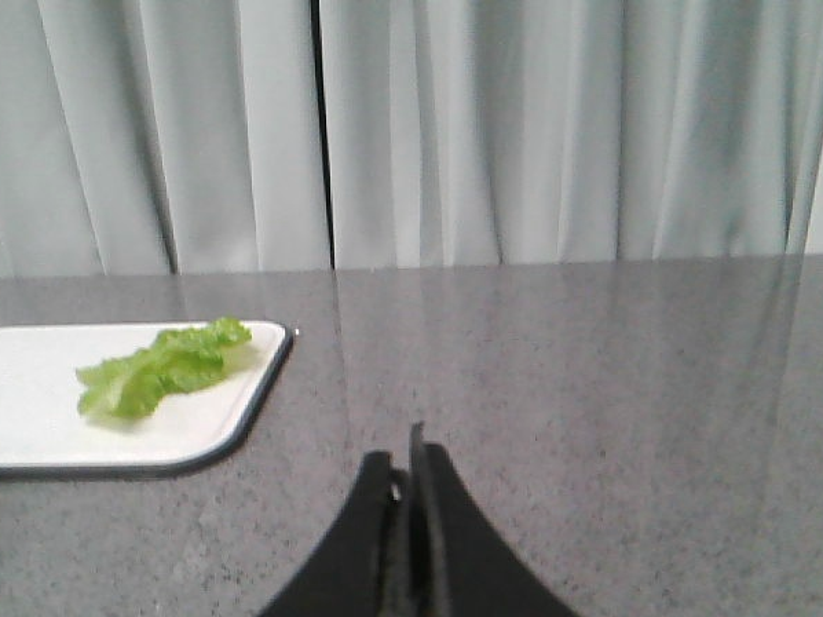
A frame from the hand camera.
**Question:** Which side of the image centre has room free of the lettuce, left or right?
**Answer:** right

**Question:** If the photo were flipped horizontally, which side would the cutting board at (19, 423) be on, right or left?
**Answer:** right

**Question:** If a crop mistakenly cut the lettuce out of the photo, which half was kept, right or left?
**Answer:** right

